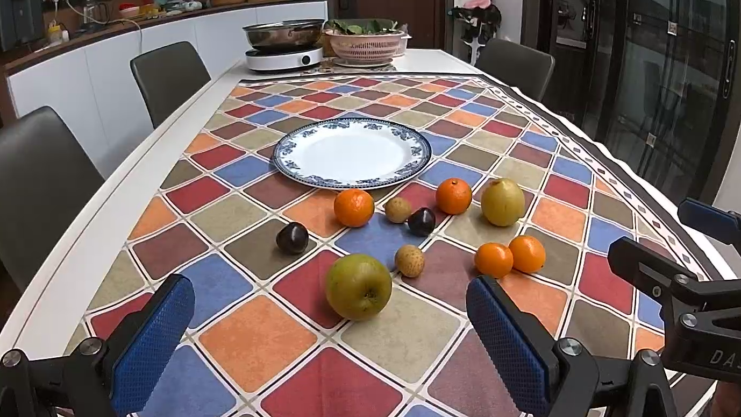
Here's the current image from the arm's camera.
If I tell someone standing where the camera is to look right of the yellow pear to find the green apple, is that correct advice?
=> no
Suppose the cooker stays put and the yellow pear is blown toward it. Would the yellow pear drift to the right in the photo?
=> no
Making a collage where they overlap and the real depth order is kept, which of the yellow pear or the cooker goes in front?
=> the yellow pear
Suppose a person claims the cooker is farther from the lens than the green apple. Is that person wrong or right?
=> right
